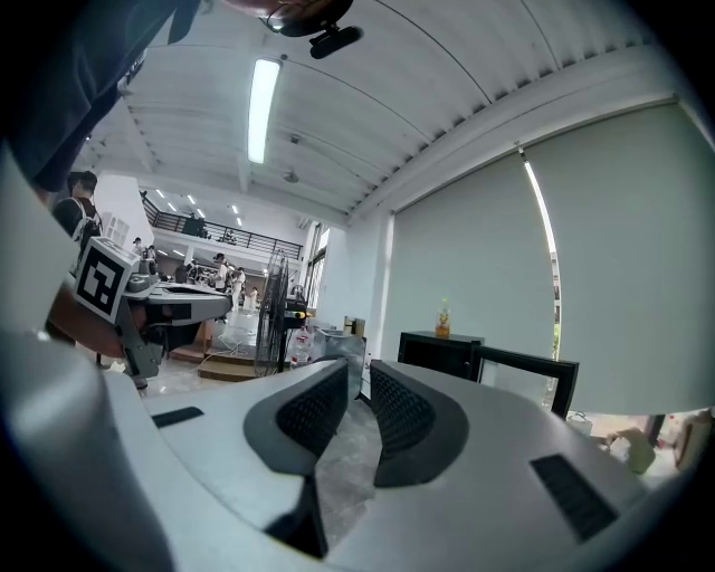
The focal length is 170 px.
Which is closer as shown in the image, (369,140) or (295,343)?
(369,140)

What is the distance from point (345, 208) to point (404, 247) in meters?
1.64

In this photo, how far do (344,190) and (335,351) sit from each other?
2.39 m

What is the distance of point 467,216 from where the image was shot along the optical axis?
136.8cm

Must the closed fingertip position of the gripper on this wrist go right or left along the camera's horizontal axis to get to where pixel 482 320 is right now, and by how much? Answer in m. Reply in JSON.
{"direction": "right", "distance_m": 0.952}

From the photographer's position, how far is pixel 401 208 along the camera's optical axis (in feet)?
7.28

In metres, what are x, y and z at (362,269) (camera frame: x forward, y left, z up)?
(2.518, -0.016, 0.195)

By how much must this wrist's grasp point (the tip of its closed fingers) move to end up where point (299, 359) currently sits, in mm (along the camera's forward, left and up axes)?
(2019, 845, -1009)

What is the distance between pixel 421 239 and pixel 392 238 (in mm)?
553

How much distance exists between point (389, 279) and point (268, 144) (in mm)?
2365

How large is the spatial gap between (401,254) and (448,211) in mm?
765

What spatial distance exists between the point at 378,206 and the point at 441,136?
1.32 m

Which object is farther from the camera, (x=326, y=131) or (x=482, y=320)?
(x=326, y=131)

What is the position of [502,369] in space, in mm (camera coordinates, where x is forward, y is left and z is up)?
(423, -468, -288)

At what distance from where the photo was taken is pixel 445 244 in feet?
5.11

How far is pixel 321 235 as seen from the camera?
15.107ft

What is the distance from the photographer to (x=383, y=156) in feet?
5.85

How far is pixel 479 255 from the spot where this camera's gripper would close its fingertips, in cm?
153.3

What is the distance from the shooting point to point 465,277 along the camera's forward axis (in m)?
1.32

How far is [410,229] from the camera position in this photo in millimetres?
2023

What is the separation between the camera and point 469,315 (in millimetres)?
1231

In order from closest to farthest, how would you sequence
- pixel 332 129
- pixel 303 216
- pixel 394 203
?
pixel 332 129 → pixel 394 203 → pixel 303 216

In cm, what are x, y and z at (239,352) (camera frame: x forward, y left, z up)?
(206.2, 181.0, -103.9)

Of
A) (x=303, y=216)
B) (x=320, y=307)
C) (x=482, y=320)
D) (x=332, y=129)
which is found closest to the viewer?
(x=482, y=320)

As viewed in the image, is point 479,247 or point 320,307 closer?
point 479,247

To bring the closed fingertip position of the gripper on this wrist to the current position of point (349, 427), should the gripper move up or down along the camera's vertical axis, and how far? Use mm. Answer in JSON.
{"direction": "down", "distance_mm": 1333}

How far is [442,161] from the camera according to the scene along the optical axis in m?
1.45
